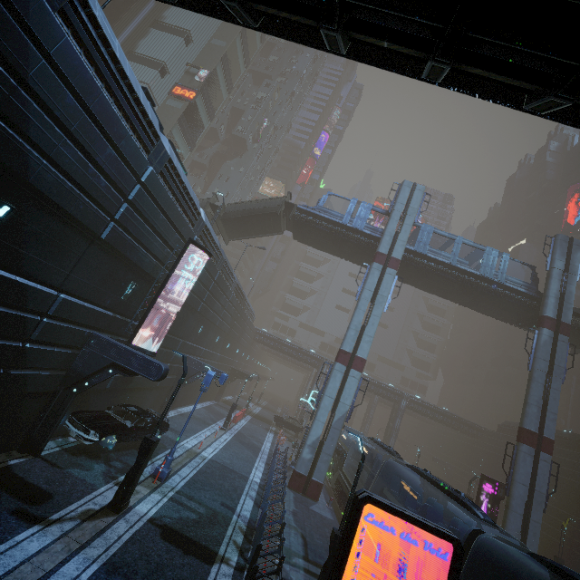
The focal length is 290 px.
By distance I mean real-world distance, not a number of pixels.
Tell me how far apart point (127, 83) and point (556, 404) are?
3168 cm

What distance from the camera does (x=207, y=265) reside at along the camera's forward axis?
2083cm

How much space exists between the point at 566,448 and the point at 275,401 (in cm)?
5933

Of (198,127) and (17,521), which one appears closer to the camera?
(17,521)

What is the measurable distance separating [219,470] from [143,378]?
736 cm

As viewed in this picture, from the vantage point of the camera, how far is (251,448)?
2527 centimetres

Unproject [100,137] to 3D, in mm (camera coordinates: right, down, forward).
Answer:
(-6066, -4879, 9266)

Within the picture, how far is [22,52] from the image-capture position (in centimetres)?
667

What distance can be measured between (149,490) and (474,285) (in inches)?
1082

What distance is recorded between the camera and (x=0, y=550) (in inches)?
279

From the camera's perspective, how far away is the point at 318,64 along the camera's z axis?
71125mm

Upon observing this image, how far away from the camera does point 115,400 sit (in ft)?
54.4

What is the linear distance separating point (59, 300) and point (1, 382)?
303 centimetres

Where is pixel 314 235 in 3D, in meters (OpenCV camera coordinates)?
(2.49, -5.47, 28.95)

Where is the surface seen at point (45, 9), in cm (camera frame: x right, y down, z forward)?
(-570, -655, 677)

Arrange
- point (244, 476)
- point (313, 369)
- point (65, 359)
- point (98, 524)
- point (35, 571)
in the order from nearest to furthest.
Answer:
point (35, 571), point (98, 524), point (65, 359), point (244, 476), point (313, 369)

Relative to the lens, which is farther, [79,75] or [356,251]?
[356,251]

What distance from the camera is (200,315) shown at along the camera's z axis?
23812mm

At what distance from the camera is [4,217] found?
305 inches

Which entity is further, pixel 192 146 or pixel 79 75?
pixel 192 146

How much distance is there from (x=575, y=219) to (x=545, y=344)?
64.6 metres

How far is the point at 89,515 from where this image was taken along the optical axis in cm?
952

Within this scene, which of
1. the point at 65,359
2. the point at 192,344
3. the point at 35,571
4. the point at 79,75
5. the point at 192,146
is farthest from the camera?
the point at 192,146
